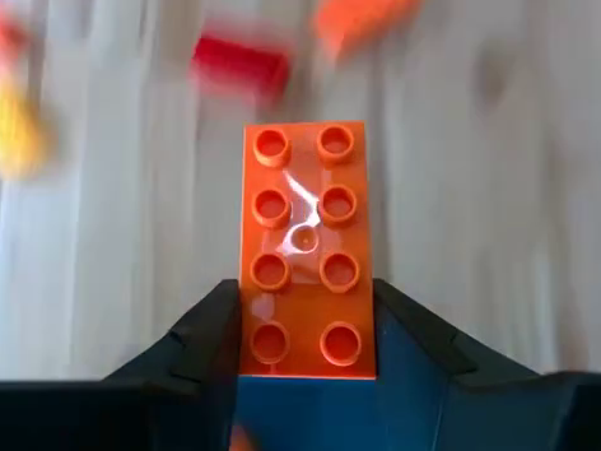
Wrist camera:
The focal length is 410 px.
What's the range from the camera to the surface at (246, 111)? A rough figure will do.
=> The camera is 28 centimeters from the surface at (246, 111).
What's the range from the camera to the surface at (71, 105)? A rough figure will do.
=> The camera is 30 centimeters from the surface at (71, 105).
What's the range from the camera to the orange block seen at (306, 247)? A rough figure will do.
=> The camera is 10 centimeters from the orange block seen at (306, 247).
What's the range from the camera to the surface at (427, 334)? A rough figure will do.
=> The camera is 8 centimeters from the surface at (427, 334).
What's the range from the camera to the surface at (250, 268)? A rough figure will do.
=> The camera is 9 centimeters from the surface at (250, 268).
